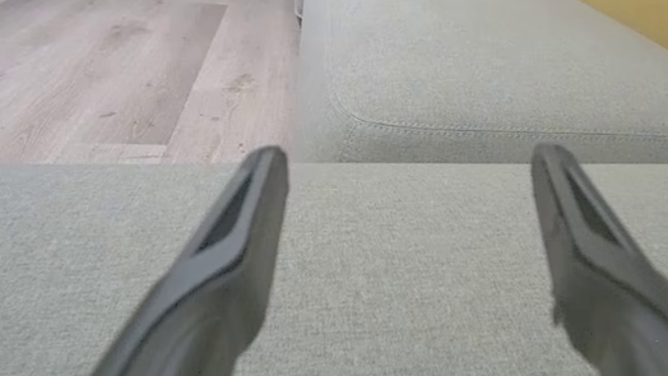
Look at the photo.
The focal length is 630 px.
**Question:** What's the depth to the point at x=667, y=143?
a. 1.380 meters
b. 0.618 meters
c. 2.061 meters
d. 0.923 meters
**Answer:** b

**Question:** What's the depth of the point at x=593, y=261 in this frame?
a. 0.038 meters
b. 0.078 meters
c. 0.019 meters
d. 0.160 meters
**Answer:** b

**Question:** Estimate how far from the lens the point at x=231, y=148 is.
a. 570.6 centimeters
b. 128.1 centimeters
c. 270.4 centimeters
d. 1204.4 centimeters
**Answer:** b

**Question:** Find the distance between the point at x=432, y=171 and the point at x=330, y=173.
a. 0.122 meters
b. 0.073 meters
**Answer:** b

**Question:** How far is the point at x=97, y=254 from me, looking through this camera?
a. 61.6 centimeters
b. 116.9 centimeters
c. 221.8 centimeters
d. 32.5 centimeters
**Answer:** d

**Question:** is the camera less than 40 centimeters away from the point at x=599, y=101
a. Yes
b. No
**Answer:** b

